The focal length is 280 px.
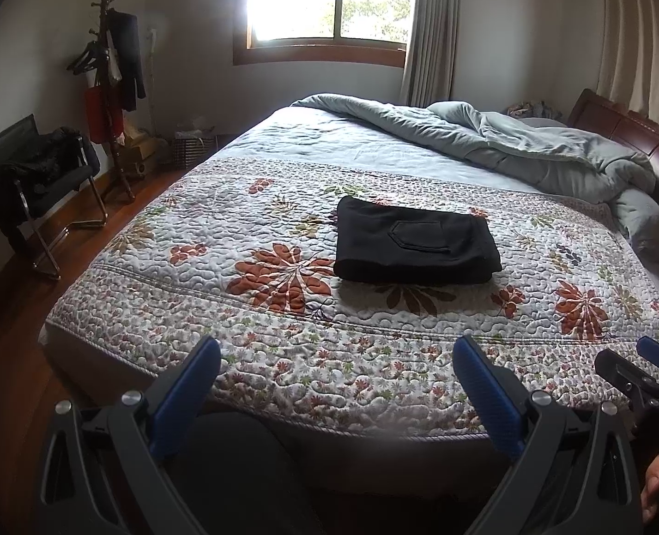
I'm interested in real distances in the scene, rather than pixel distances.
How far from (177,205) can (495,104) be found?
2.329m

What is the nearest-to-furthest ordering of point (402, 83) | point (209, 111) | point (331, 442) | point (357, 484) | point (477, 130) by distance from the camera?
point (331, 442) < point (357, 484) < point (477, 130) < point (402, 83) < point (209, 111)

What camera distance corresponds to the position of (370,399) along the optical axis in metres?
0.319

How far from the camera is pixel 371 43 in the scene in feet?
5.595

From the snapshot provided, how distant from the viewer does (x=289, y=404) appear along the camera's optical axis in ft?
1.019

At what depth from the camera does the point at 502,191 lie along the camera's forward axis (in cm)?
83.3

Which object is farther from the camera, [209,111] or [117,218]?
[209,111]

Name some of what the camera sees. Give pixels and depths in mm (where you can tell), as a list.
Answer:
- rumpled grey duvet (542, 147): 838 mm
- floral quilt (242, 235): 558 mm
- window (329, 0)
- wooden headboard (658, 153)
- coat stand (105, 52)

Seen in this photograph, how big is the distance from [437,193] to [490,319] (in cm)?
48.7

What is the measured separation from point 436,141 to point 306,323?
1091 mm

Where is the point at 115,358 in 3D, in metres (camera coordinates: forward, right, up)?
(0.320, -0.322, -0.139)

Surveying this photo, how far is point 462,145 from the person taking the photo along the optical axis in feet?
3.473

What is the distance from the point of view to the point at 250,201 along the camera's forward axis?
66.8 centimetres

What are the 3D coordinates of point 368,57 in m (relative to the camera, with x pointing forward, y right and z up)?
(1.738, 0.292, 1.621)

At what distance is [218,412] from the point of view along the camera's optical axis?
0.296m

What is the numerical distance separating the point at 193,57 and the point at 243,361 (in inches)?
102.33

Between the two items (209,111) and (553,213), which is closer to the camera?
(553,213)

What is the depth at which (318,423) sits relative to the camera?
29.9 cm
